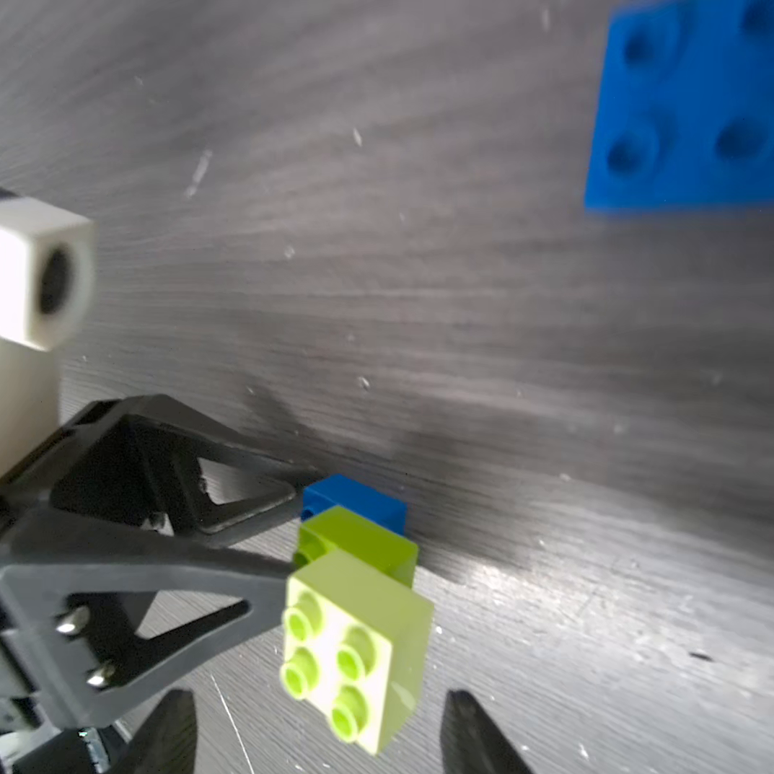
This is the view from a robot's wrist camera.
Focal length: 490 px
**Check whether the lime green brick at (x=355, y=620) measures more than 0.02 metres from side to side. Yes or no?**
Yes

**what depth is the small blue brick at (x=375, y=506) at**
16 centimetres

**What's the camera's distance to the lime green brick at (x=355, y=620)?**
12 centimetres

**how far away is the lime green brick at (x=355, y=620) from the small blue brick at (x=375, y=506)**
5 centimetres

